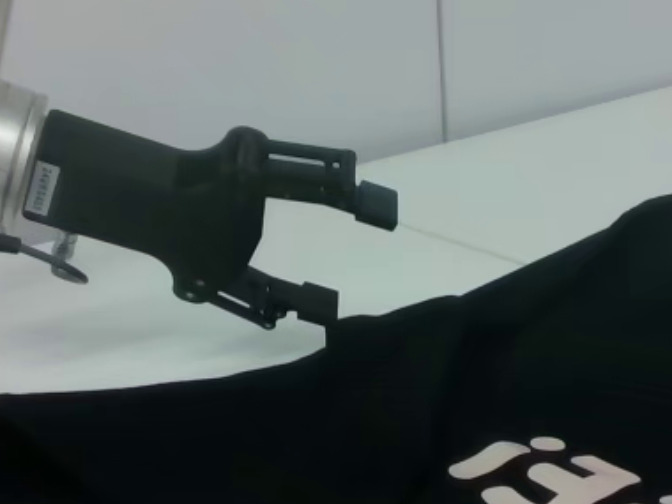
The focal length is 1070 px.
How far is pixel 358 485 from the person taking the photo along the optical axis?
402 millimetres

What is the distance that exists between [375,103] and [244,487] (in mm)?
569

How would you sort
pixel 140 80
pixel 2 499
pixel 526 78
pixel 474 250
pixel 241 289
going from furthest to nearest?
1. pixel 526 78
2. pixel 140 80
3. pixel 474 250
4. pixel 241 289
5. pixel 2 499

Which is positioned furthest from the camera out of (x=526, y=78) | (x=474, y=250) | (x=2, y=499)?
(x=526, y=78)

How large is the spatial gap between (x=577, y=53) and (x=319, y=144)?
28.4cm

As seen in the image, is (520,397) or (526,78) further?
(526,78)

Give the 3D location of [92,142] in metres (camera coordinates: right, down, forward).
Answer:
(-0.102, -0.046, 0.455)

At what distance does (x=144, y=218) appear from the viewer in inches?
18.01

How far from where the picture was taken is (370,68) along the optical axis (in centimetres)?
91.6

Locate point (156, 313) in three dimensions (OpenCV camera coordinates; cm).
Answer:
(-10.3, 3.5, 61.3)

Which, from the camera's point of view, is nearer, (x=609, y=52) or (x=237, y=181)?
(x=237, y=181)

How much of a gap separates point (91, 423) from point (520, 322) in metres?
0.219

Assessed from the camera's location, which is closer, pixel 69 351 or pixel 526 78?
pixel 69 351

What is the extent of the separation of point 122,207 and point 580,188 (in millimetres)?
419

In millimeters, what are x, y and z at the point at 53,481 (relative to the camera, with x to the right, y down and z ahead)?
(-111, 91, 421)

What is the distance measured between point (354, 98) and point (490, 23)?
0.492ft

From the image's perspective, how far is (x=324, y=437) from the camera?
437mm

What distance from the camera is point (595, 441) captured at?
42.0cm

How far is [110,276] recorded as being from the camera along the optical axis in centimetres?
68.4

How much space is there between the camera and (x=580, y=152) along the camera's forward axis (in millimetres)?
874

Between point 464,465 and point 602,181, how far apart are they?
1.400 ft

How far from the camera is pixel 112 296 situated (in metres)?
0.651

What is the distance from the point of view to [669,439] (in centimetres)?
41.6
